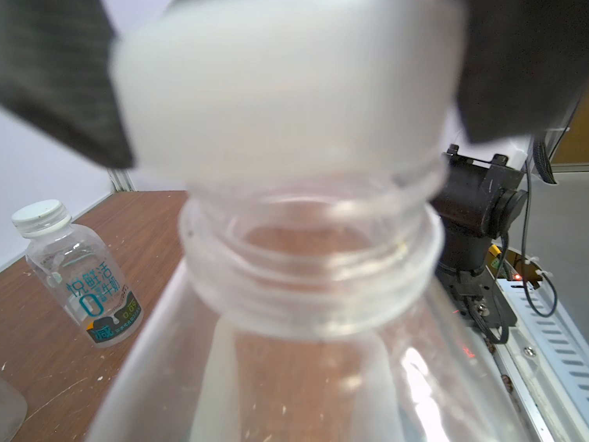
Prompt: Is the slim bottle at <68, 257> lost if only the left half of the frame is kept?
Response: no

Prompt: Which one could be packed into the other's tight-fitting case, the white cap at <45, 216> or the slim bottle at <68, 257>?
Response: the white cap

